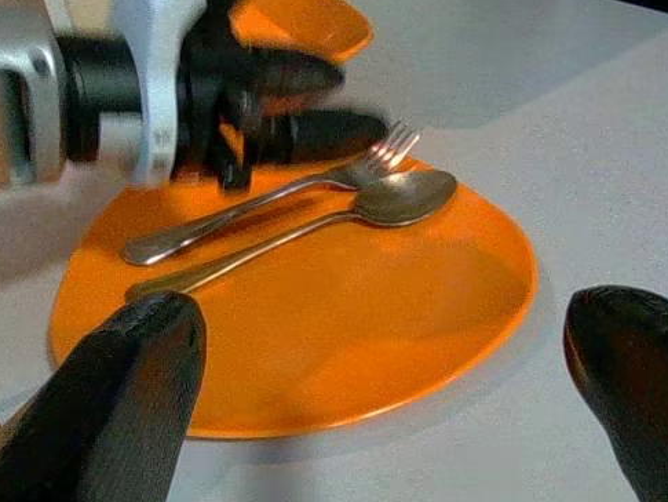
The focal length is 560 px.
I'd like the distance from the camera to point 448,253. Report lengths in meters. 0.275
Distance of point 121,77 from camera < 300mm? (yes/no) Yes
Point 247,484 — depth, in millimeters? 194
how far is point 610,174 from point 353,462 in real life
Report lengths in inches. 9.7
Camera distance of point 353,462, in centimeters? 20.0
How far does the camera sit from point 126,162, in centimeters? 22.1
